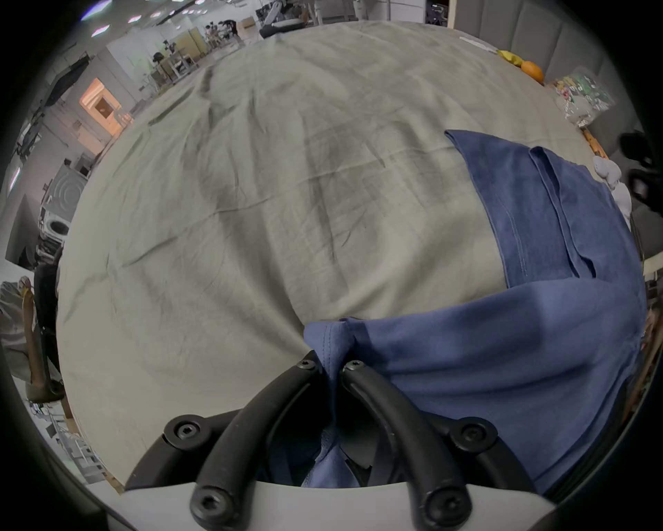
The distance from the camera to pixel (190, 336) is 9.9 cm.
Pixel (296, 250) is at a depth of 10.5 cm.
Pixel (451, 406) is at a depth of 7.4 cm.
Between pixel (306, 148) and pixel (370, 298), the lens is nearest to pixel (370, 298).
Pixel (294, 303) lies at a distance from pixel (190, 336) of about 7.6 cm.
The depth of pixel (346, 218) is 10.7 cm.
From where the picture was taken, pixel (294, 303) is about 9.8 cm away.
